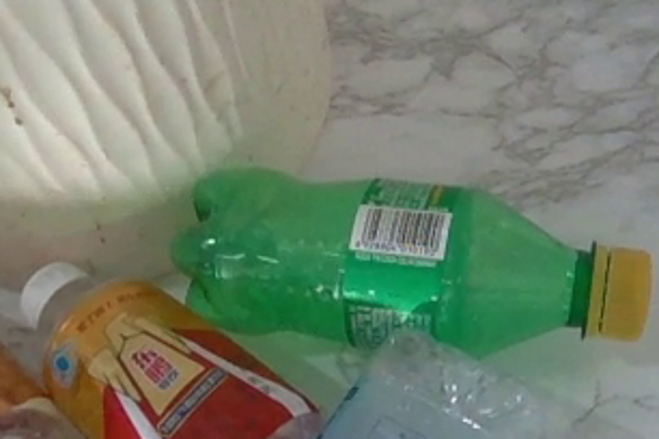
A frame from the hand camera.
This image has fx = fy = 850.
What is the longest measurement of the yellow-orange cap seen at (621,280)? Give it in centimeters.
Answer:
Somewhere around 2.9 cm.
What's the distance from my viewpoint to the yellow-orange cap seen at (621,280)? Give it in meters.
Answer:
0.264 m from the camera.
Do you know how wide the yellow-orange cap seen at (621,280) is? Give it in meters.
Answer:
Best guess: 0.018 m.
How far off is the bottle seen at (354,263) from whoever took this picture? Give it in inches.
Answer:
It's roughly 10.9 in from the lens.
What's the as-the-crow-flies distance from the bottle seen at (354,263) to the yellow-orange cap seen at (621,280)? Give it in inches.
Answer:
They're about 3.3 in apart.
